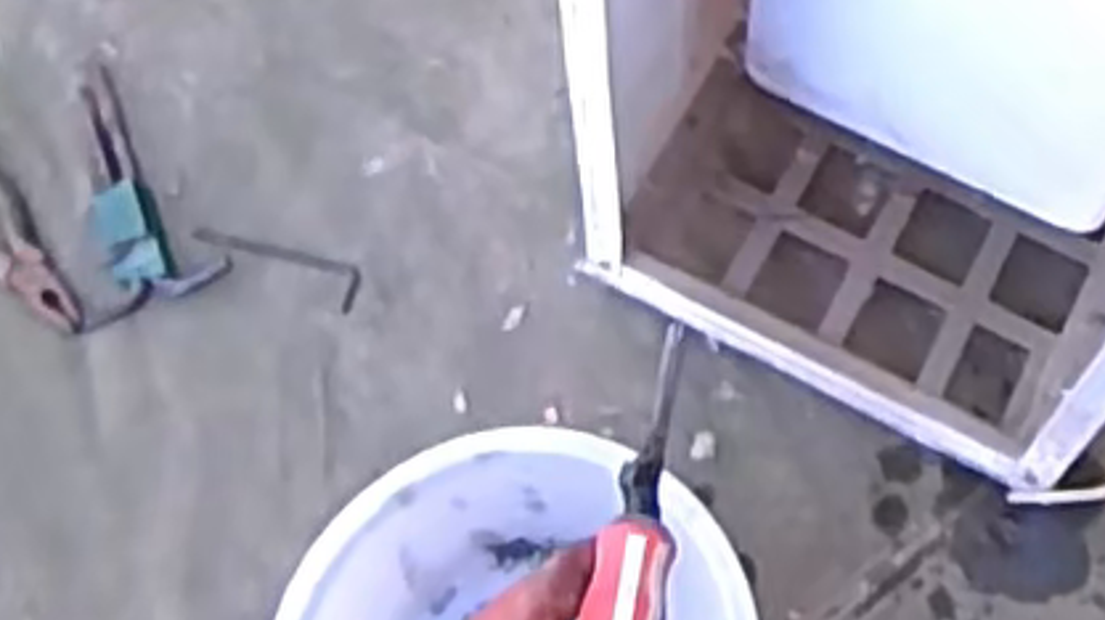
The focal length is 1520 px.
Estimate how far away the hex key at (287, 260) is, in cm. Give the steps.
Endpoints: (196, 227), (359, 298)
True span ≈ 11.2 cm
Span in the image = √((359 - 196)² + (298 - 227)²) = 178 px
Distance = focal length · true span / span in the image = 1520 · 11.2 / 178 = 95.6 cm
